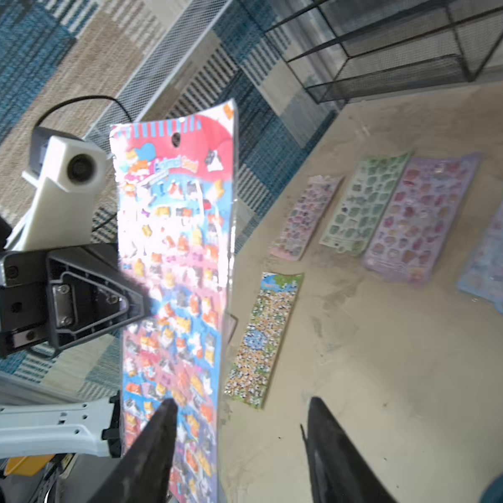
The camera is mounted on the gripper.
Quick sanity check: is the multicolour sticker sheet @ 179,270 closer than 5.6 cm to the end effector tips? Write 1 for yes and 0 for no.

0

